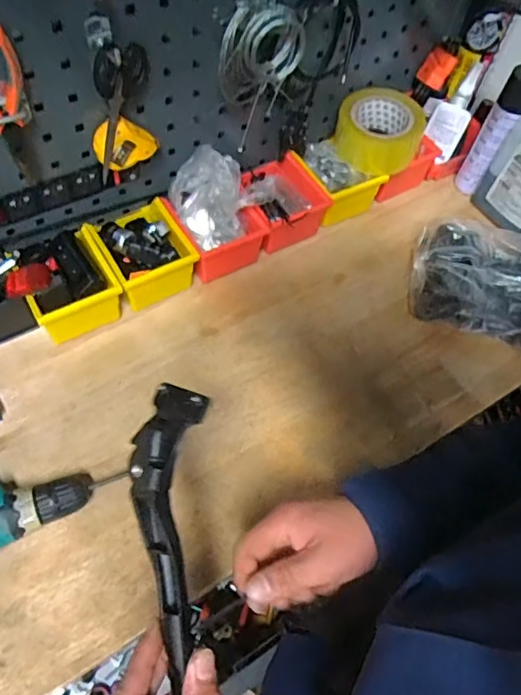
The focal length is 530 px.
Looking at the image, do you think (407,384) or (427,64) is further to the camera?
(427,64)

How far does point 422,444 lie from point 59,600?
42.6cm

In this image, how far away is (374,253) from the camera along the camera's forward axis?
2.585 ft

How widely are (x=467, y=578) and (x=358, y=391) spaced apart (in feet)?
1.231

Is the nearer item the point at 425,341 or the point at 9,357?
the point at 9,357

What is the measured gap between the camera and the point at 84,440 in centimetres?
60.5

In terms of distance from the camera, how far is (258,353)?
68.8cm

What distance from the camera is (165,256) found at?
666 mm

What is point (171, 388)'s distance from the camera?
1.281ft

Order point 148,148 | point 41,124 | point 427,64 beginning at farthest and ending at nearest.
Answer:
point 427,64
point 148,148
point 41,124

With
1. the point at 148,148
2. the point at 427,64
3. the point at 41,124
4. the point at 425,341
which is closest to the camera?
the point at 41,124

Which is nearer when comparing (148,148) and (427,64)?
(148,148)

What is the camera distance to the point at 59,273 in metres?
0.628

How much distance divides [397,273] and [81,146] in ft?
1.479

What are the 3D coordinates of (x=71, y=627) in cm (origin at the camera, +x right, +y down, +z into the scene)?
(-18.3, 27.0, 51.5)

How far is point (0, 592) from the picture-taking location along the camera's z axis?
520 mm

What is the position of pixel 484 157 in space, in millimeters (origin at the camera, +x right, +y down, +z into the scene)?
(334, -284, 800)

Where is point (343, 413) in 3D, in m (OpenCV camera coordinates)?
(0.101, 0.080, 0.653)

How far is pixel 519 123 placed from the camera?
28.67 inches

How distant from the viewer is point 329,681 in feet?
1.343

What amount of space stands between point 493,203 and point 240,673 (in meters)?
0.725

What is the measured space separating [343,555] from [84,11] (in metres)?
0.539

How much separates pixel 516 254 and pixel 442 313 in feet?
0.443
